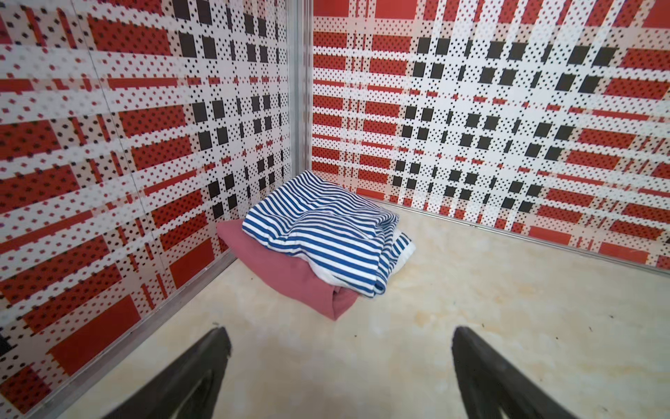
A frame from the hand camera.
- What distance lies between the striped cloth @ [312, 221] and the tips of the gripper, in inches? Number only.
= 8.0
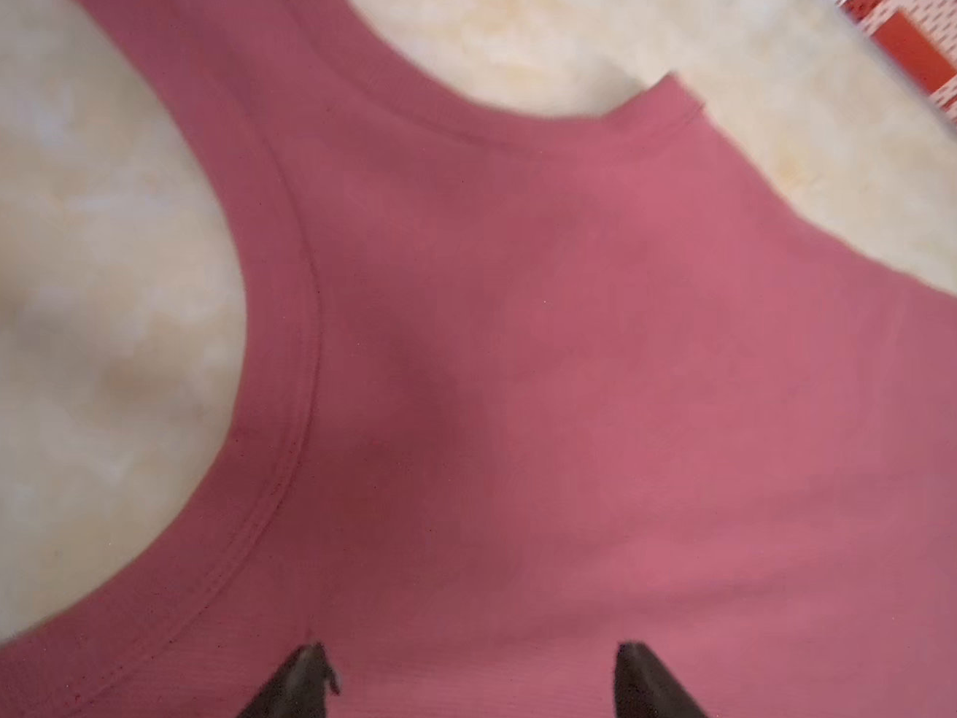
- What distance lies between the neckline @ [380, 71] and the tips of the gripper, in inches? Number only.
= 7.1
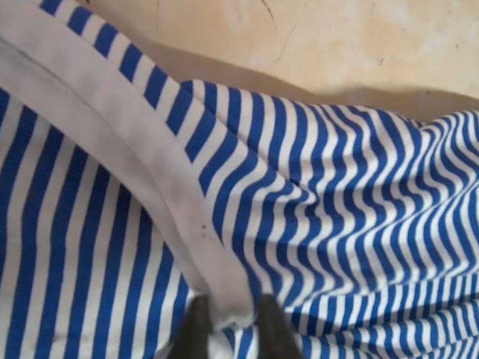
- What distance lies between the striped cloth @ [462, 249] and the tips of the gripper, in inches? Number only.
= 6.0
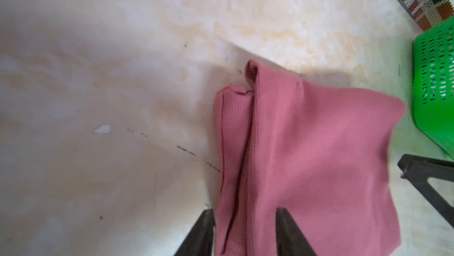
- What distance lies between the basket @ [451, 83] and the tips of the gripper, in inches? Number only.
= 16.0
